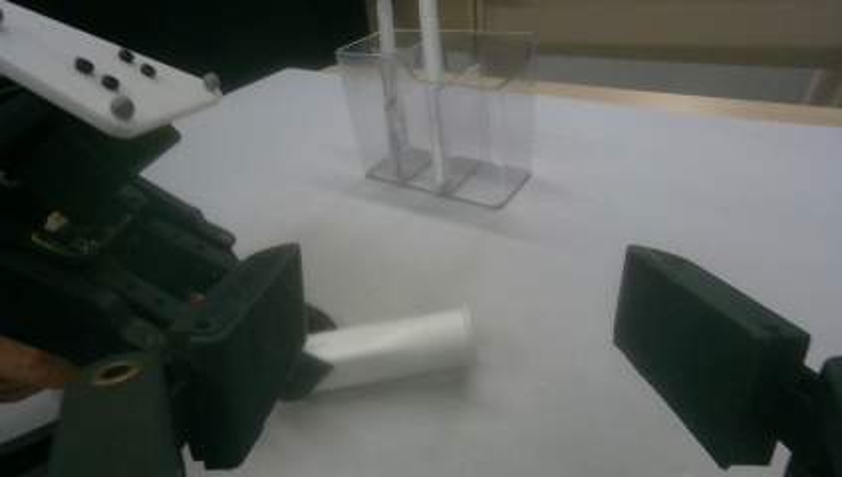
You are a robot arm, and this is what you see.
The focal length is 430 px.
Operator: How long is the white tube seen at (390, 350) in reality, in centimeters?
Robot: About 6.3 cm
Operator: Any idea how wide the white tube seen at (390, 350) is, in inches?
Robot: About 1.0 in
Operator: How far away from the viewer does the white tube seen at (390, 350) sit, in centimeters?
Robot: About 18.4 cm
